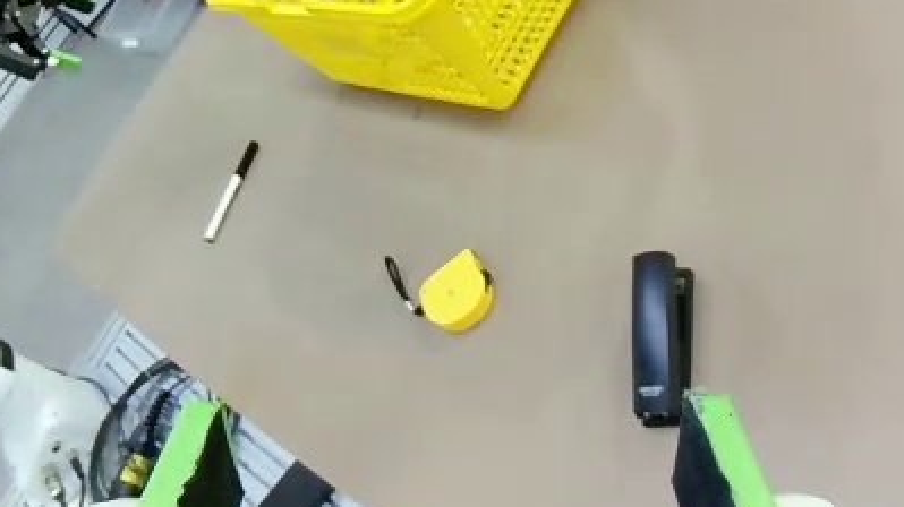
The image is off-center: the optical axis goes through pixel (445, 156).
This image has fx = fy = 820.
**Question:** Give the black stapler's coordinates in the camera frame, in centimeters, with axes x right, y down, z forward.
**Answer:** (14.7, 8.9, 53.7)

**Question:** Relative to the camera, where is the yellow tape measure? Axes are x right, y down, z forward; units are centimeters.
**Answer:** (1.0, 11.5, 66.6)

